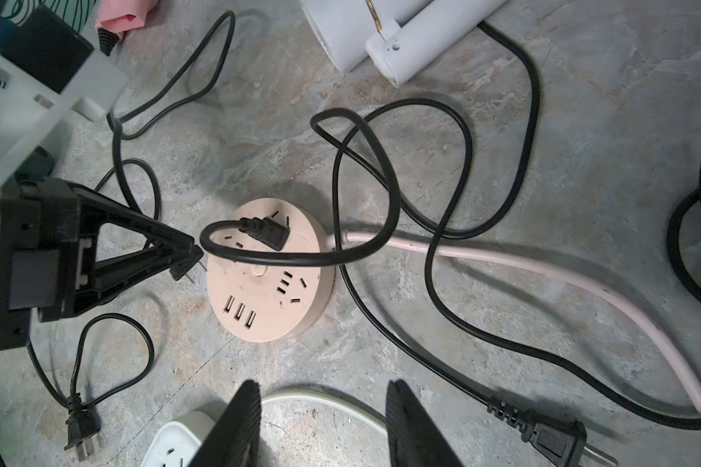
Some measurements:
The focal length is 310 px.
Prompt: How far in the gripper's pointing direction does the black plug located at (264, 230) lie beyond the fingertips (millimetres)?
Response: 153

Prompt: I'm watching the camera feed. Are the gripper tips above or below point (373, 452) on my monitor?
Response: Above.

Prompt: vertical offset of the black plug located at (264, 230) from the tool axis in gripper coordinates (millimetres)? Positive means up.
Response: -28

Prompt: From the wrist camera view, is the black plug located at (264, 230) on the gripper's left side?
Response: Yes.

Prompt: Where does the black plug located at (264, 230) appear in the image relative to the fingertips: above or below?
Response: Above.

